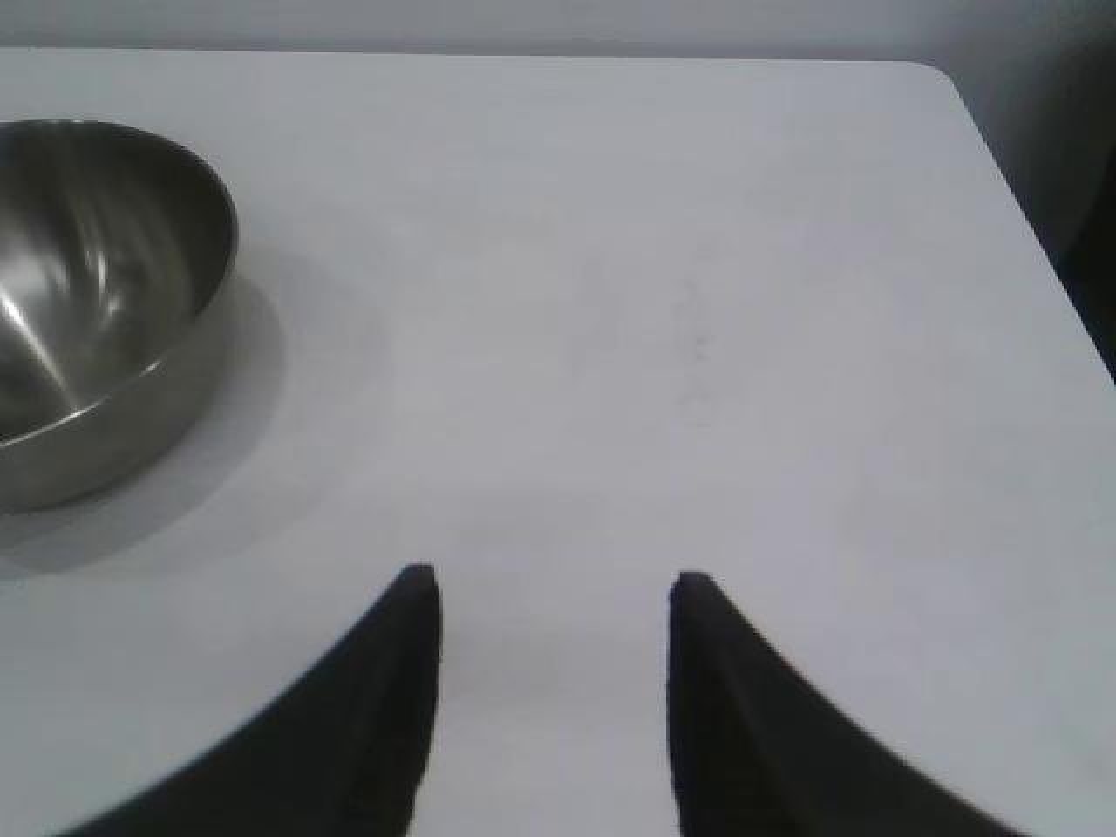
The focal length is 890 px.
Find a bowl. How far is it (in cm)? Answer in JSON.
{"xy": [117, 222], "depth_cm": 28.1}
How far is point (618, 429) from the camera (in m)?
0.271
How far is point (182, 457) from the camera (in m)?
0.267
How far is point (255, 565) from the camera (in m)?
0.243
